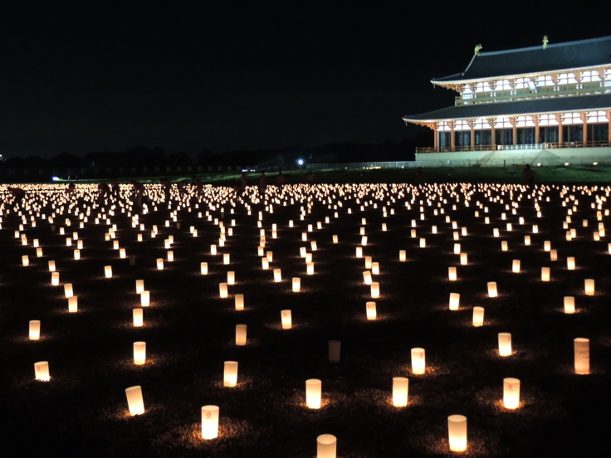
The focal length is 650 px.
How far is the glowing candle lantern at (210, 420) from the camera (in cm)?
422.7
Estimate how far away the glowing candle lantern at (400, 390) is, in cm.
470.3
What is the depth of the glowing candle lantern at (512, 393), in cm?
461.7
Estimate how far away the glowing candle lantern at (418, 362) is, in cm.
537.9
